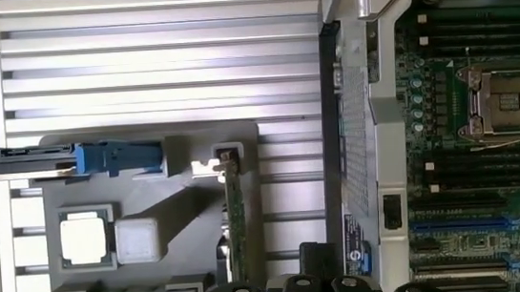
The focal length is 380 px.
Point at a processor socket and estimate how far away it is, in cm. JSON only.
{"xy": [510, 101], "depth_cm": 35.6}
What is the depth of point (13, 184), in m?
0.378
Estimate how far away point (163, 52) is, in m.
0.377
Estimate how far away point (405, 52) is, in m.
0.356
